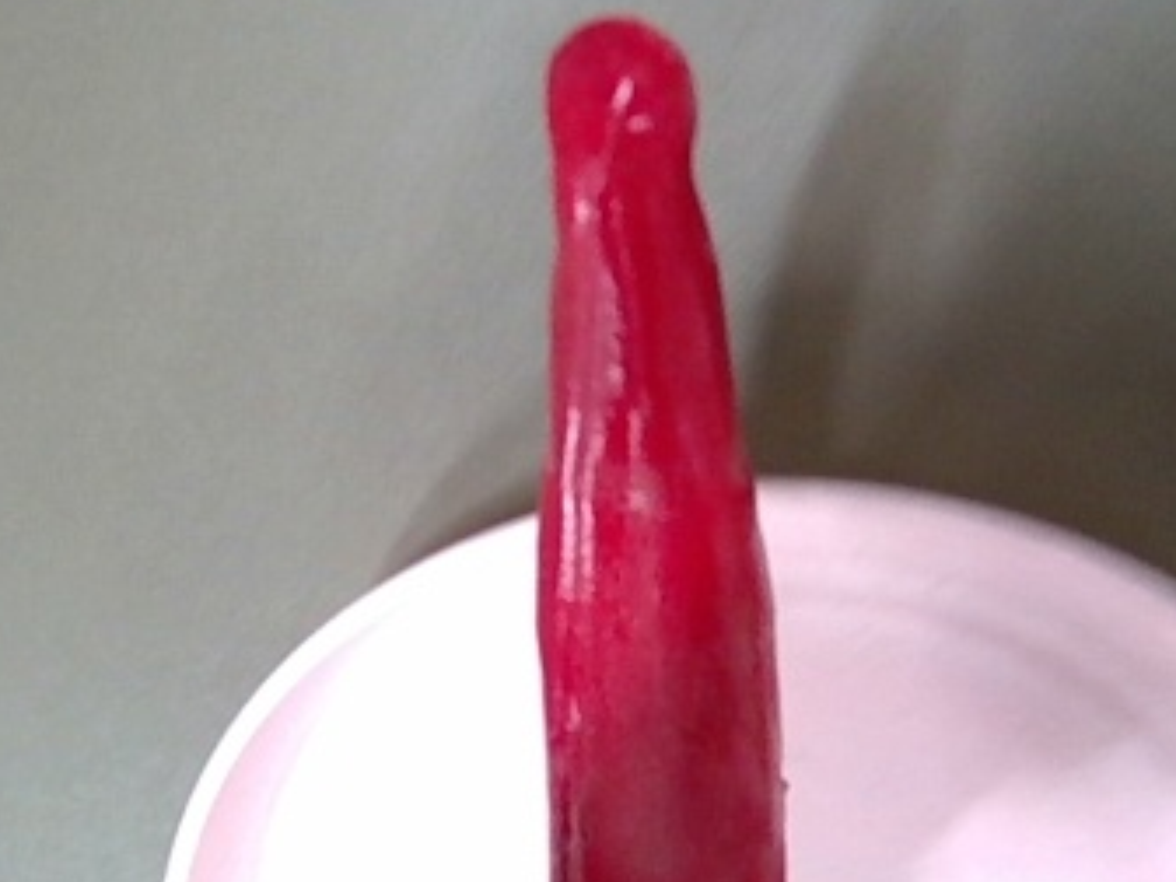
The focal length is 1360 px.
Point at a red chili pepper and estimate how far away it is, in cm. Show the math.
Position in the image: (656, 582)
Edges: (542, 685), (773, 687)
Size in pixels = √((773 − 542)² + (687 − 685)²) = 231 px
Real size ≈ 2.2 cm
Distance from the camera = focal length × real size / size in pixels = 1360 × 2.2 / 231 = 13.0 cm
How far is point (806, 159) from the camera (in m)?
0.178
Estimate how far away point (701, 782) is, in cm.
12.9
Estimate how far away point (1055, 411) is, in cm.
18.7
